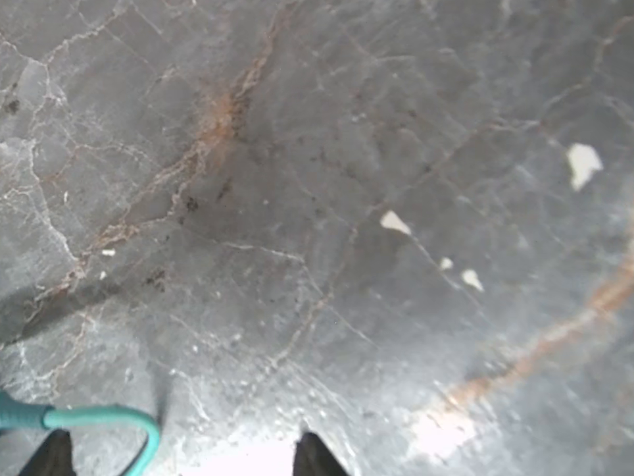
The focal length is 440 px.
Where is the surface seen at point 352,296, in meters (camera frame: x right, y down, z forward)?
(0.008, 0.015, 0.138)

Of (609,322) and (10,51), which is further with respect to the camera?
(609,322)

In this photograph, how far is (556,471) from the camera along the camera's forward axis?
0.489 ft

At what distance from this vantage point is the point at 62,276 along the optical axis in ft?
0.422

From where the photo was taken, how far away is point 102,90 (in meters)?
0.122

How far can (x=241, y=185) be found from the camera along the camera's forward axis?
130mm

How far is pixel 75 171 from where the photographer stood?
4.91 inches

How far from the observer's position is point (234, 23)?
12.4cm

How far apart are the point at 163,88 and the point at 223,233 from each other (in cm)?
4.5

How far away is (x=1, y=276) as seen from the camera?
0.126m

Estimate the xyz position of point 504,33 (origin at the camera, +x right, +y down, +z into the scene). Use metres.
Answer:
(0.046, -0.051, 0.132)

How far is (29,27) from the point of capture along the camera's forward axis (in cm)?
11.7

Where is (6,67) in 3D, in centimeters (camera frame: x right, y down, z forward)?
(-9.8, -5.1, 11.8)

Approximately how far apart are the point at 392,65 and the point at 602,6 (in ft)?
0.165

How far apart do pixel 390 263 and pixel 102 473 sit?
0.111 metres

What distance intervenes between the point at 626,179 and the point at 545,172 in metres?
0.018

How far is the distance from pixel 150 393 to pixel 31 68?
0.105 meters

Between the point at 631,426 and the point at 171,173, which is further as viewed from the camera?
the point at 631,426

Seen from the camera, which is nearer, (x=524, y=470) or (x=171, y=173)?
(x=171, y=173)

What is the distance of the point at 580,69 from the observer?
135 millimetres

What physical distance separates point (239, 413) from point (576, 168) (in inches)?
4.40
